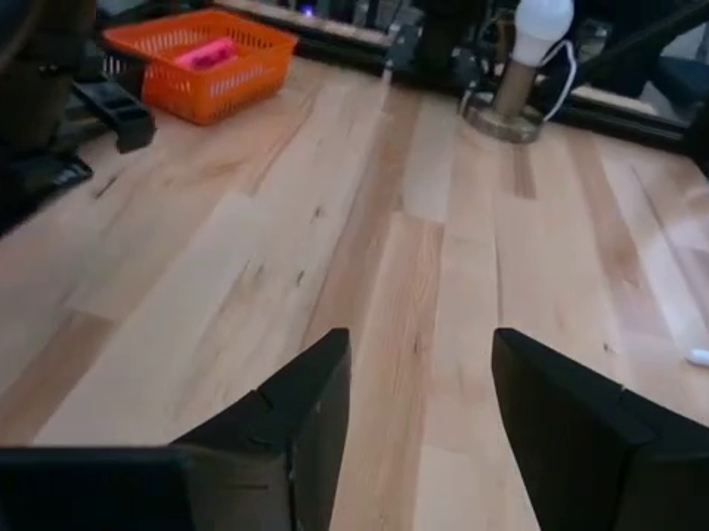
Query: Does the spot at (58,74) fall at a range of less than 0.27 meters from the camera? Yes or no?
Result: yes
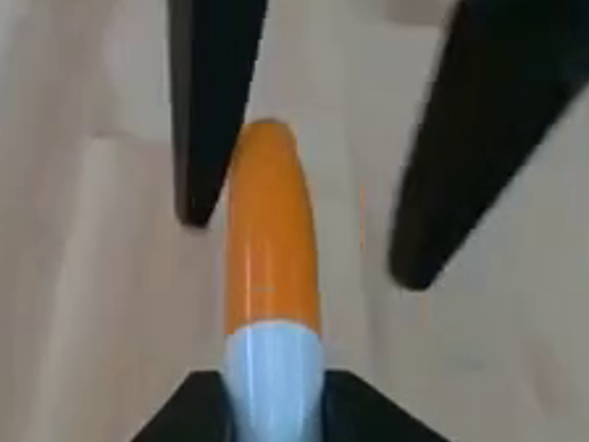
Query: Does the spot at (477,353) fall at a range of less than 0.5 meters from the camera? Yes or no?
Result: yes
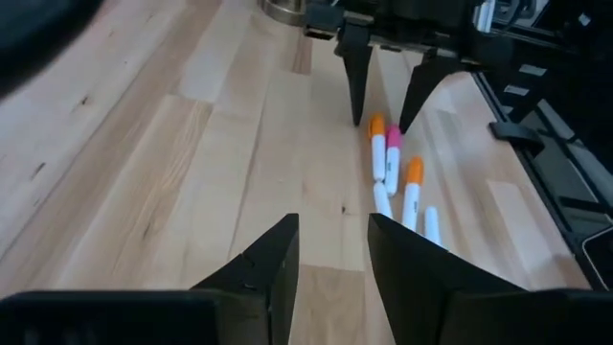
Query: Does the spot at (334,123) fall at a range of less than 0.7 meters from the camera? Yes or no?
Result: yes
